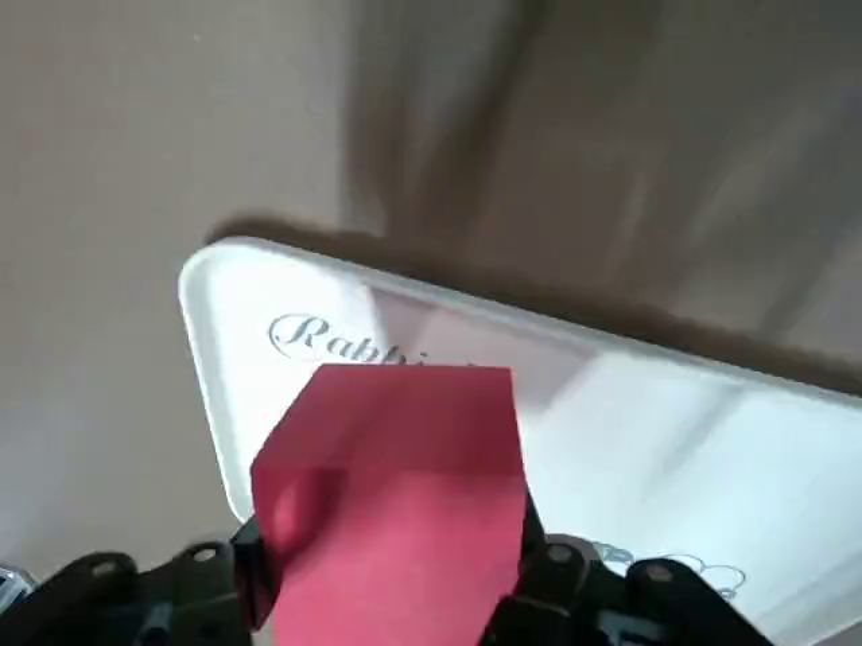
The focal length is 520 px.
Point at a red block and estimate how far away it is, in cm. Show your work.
Pixel: (396, 490)
Opposite edges: (253, 505), (525, 505)
Apparent size = 525 - 253 = 272 px
True size ~ 5.9 cm
Distance from the camera = focal length * true size / apparent size = 520 * 5.9 / 272 = 11.3 cm
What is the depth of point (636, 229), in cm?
14.7
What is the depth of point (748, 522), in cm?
21.6
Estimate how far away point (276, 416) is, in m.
0.24
